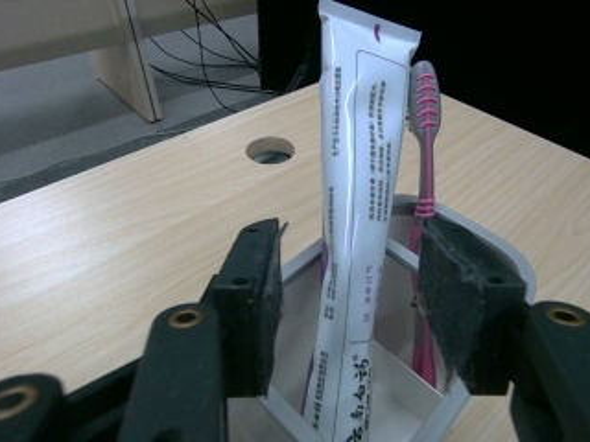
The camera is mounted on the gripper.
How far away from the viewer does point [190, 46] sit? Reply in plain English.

In this image, the depth of point [190, 46] is roughly 210 cm.

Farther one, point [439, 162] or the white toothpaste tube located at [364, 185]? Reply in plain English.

Depth comparison of point [439, 162] and the white toothpaste tube located at [364, 185]: the farther is point [439, 162].

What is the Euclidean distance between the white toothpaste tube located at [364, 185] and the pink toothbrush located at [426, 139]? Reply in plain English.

The pink toothbrush located at [426, 139] lies at a distance from the white toothpaste tube located at [364, 185] of about 4 cm.

